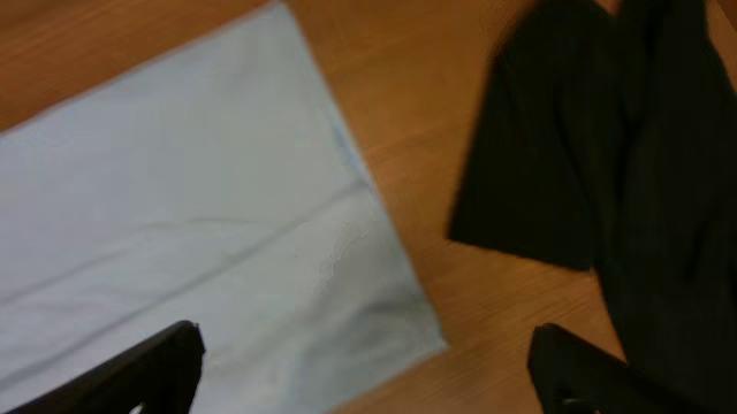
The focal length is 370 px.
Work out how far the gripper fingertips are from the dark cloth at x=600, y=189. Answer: 32.7 cm
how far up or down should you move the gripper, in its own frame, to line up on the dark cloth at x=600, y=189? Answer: down 5.5 cm
